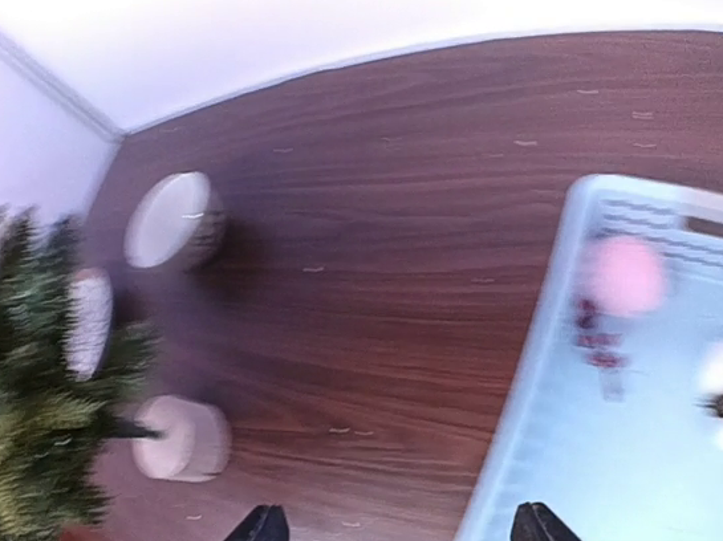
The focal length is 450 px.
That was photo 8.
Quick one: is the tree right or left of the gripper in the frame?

left

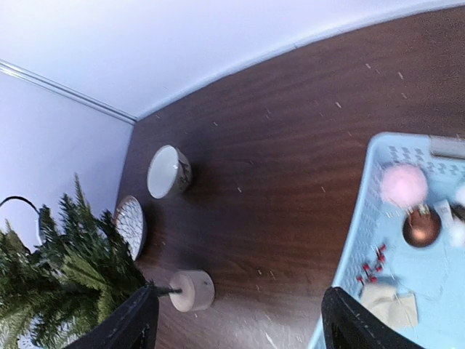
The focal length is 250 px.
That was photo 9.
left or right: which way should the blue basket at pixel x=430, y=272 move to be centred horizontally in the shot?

left

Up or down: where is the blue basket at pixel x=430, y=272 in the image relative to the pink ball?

down

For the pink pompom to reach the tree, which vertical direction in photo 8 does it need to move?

down

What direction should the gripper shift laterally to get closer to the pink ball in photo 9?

right

